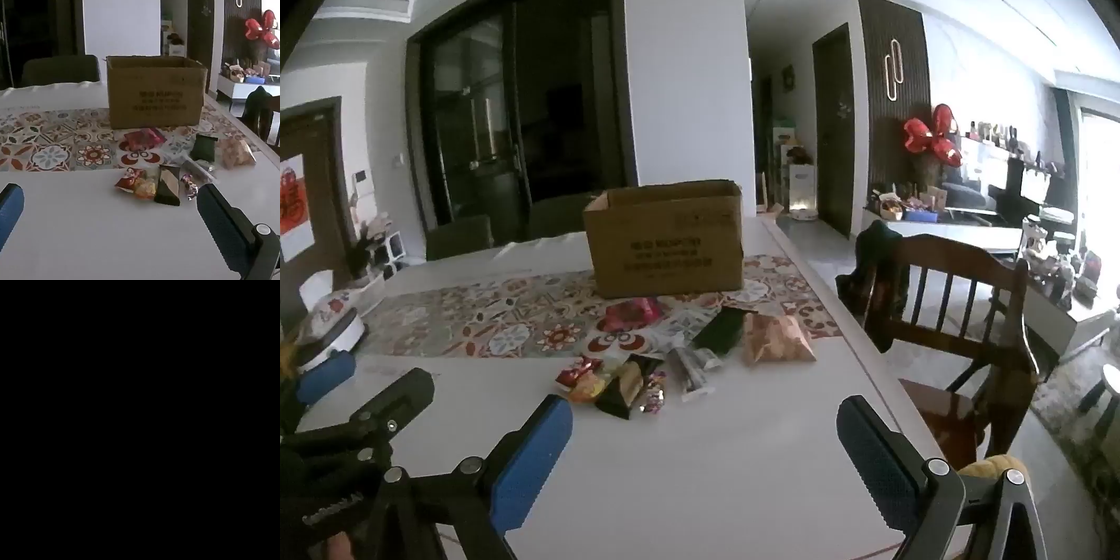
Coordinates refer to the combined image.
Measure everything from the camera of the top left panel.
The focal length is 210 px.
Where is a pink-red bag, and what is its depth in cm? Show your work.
Location: (143, 139)
Opposite edges: (142, 128), (148, 149)
Size in pixels = sqrt((148 - 142)**2 + (149 - 128)**2) = 22 px
Physical size ~ 4.5 cm
Distance = focal length * physical size / size in pixels = 210 * 4.5 / 22 = 43.0 cm
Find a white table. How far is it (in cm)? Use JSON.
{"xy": [78, 235], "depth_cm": 25.2}
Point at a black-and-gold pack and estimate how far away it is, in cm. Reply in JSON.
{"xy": [168, 185], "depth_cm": 31.4}
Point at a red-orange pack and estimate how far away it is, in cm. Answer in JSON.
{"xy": [134, 182], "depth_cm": 32.3}
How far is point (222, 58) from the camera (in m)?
2.354
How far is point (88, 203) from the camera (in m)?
0.304
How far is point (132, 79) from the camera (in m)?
0.443
